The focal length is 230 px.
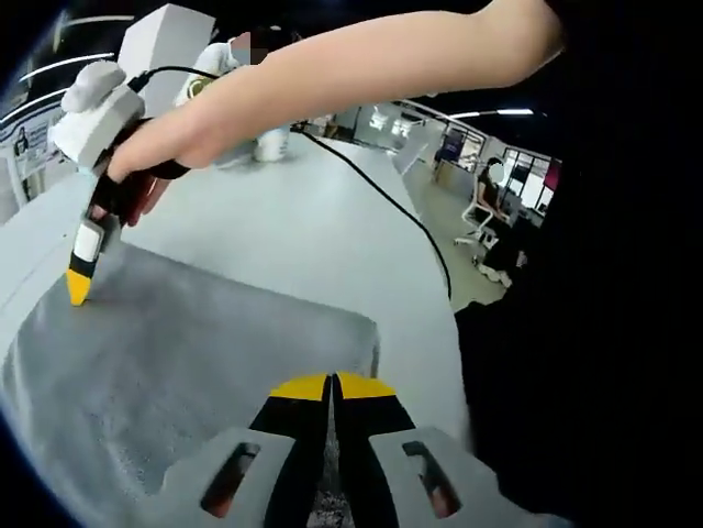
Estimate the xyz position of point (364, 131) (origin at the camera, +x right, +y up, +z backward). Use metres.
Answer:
(0.658, 3.786, -5.712)

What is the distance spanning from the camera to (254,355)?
5.96 inches

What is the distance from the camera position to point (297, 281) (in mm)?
232

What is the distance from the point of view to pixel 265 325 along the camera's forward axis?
17.7 centimetres

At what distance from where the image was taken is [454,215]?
3.381m

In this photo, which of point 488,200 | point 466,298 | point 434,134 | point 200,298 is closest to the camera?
point 200,298

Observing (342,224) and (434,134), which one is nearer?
(342,224)

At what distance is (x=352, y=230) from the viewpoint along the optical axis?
0.353 m

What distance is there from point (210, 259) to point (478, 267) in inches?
94.33

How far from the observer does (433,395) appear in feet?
0.513

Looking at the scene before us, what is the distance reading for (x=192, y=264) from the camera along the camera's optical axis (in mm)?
211

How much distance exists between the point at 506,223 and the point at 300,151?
2.085 meters

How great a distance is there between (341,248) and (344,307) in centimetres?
10.6

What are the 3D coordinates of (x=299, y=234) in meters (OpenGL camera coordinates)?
(-0.055, 0.043, -0.305)

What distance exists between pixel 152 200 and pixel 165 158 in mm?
52

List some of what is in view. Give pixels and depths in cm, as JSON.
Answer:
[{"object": "grey towel", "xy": [210, 341], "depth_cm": 14.9}, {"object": "white tabletop", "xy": [308, 220], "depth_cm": 34.6}]

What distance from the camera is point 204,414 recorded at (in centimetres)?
10.5

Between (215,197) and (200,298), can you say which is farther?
(215,197)
